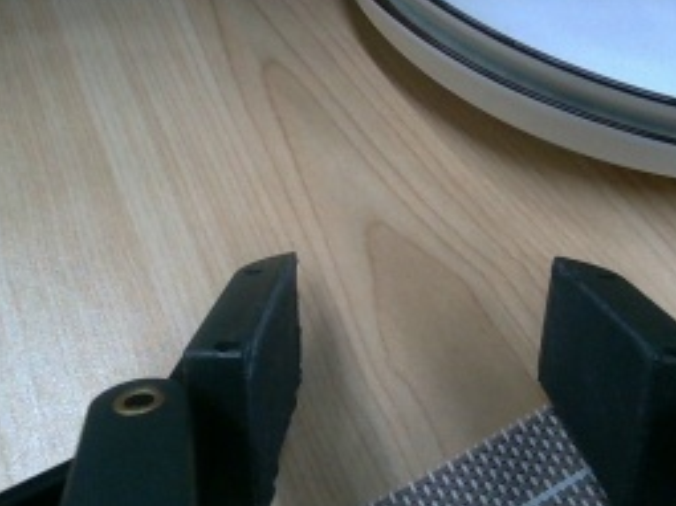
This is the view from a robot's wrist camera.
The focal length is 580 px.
Give me the range from the camera to point 338,128.
1) 6.7 centimeters 2) 64.6 centimeters 3) 14.2 centimeters 4) 30.3 centimeters
3
Please identify which of point 661,136 and point 494,215 is nearest the camera.
1) point 494,215 2) point 661,136
2
Which of these two is further from the camera: point 494,170, point 489,94?
1) point 489,94 2) point 494,170
2
I'd like the distance from the camera to point 245,260.
1) 25.1 centimeters 2) 12.2 centimeters 3) 51.7 centimeters 4) 5.9 centimeters
2
Does point 600,229 sit beyond the 9 centimeters mark from the camera?
1) Yes 2) No
1
